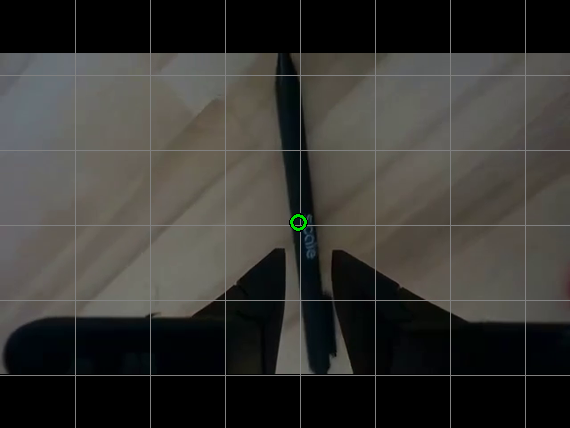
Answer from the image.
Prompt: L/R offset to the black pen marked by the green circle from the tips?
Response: My estimate is 0.2 inches left.

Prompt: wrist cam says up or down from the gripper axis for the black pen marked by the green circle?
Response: The answer is up.

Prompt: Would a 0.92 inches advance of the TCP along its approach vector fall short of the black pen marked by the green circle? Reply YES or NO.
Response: NO

